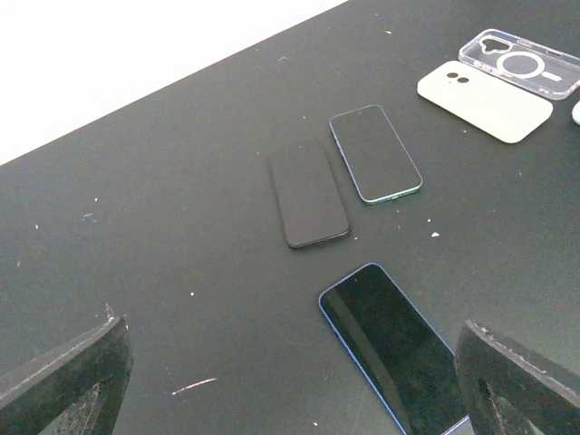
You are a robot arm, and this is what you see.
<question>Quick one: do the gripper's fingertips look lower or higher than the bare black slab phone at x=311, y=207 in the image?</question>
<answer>Lower.</answer>
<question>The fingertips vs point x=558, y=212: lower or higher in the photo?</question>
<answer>Lower.</answer>
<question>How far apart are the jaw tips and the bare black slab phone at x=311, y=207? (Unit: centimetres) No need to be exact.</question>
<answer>31 cm.</answer>
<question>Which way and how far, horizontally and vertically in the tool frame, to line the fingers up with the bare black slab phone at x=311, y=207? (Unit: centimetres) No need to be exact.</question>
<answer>Right 2 cm, down 9 cm.</answer>
